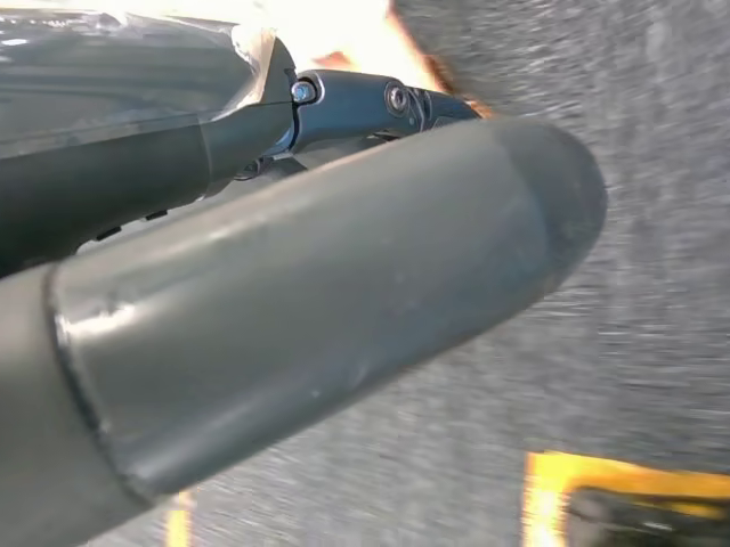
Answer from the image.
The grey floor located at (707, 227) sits 56.9 centimetres from the camera.
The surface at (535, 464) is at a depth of 63.5 centimetres.
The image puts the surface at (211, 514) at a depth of 92.7 centimetres.
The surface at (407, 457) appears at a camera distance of 73.2 centimetres.
